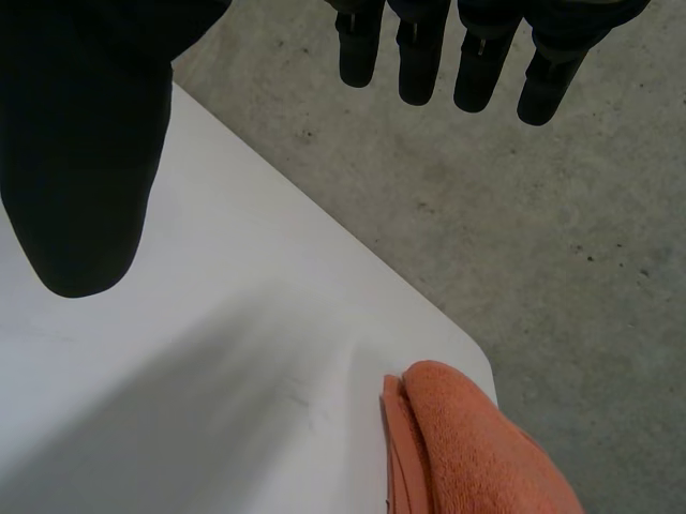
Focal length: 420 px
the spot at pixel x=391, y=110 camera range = 60.7 centimeters.
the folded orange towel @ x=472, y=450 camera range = 28.8 centimeters.
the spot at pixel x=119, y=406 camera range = 22.1 centimeters.
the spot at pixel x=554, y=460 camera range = 70.9 centimeters.
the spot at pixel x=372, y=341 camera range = 45.2 centimeters.
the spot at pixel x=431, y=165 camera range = 61.6 centimeters.
